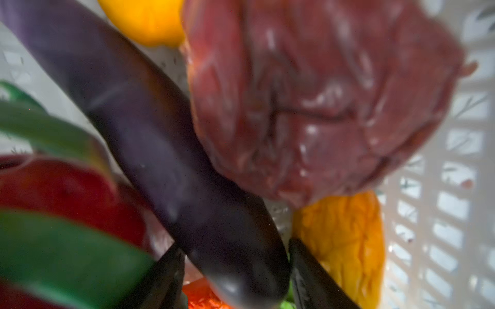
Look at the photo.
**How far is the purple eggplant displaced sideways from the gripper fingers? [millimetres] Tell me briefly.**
I'd say 74 mm left.

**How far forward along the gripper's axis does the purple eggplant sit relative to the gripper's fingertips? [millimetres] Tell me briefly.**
Around 20 mm forward.

